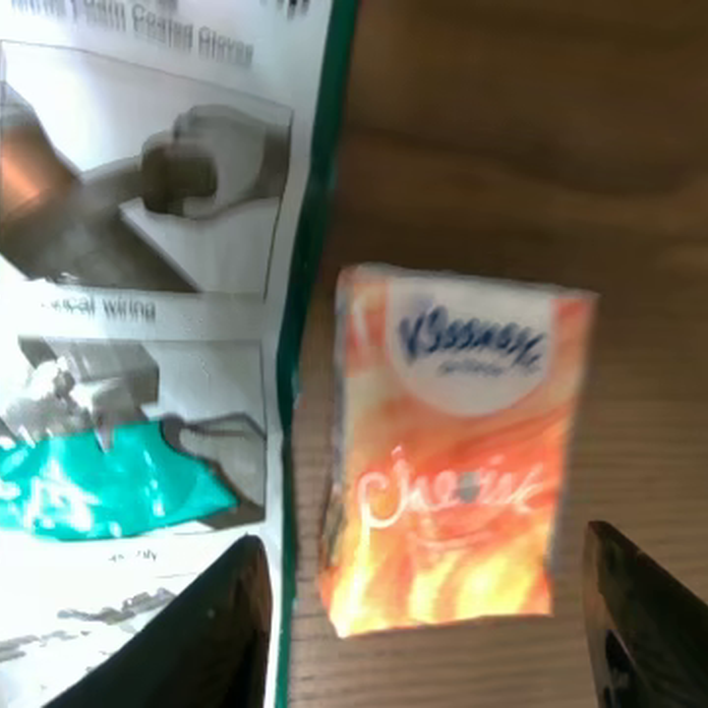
[request] Do I correct left or right to get aligned with the orange Kleenex tissue pack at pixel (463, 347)?
[reply] Right.
[request] in my own camera frame should I move up or down so I'm pointing straight at the orange Kleenex tissue pack
[reply] Up.
[request] 2.6 centimeters forward along the gripper axis — would that still leave it short of the orange Kleenex tissue pack?
[reply] Yes.
